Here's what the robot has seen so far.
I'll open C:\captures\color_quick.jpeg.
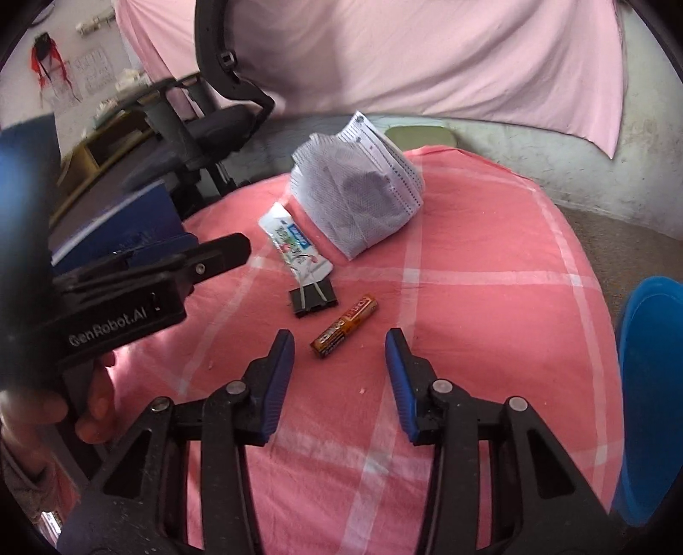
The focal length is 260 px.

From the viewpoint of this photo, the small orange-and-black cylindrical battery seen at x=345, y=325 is 4.8 inches away.
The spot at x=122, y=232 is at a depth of 6.8 inches.
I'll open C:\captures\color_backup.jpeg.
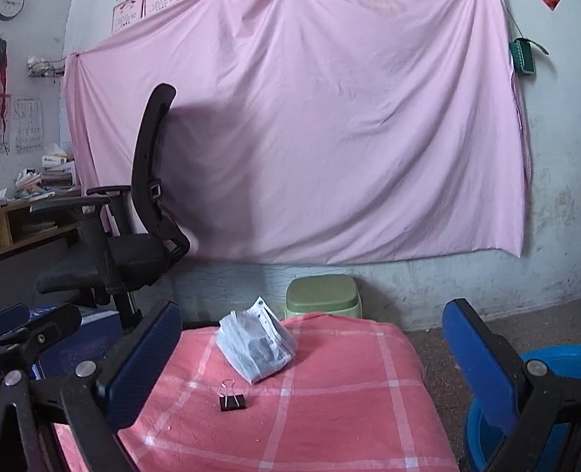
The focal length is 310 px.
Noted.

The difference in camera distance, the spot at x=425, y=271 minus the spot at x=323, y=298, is 5.6 inches.
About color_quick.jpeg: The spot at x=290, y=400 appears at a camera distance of 4.1 inches.
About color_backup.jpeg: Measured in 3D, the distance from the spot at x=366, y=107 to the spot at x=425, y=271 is 24.8 inches.
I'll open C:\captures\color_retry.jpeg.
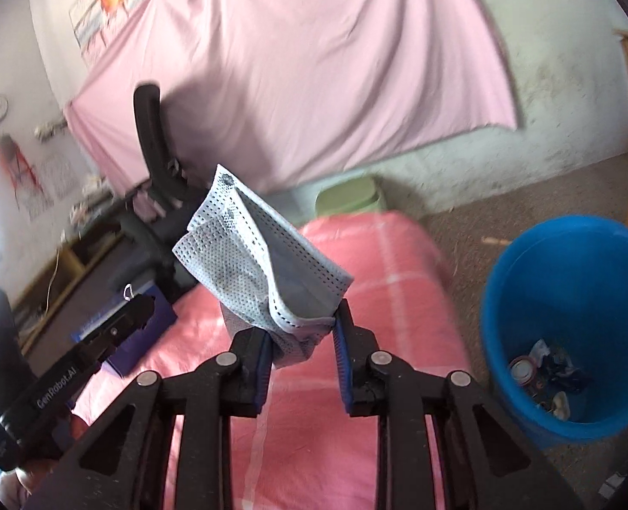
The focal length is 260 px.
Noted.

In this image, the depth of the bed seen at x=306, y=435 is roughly 5.6 inches.
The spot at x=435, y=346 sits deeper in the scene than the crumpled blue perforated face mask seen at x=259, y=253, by 3.1 inches.
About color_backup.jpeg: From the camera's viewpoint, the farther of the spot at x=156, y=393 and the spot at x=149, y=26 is the spot at x=149, y=26.
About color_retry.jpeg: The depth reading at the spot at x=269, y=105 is 33.0 inches.
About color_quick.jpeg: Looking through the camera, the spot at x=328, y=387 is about 4.2 inches away.
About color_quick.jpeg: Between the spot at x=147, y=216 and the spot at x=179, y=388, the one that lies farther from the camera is the spot at x=147, y=216.
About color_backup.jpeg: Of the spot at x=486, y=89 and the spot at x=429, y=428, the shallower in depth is the spot at x=429, y=428.
